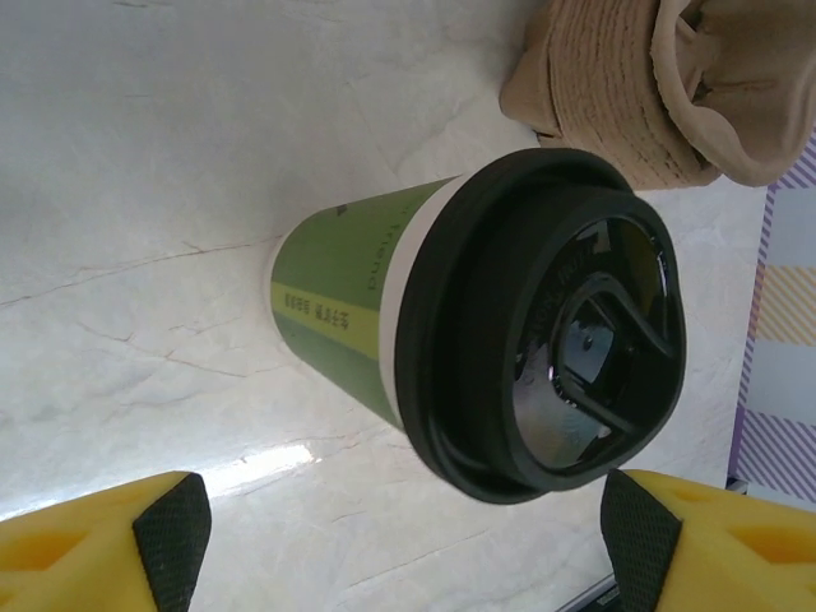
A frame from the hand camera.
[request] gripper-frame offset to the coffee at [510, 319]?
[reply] Right: 0.020 meters / up: 0.029 meters / forward: 0.016 meters
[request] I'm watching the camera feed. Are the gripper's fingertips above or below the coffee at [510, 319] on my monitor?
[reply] Below
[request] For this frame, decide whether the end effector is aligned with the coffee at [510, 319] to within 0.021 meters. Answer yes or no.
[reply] No
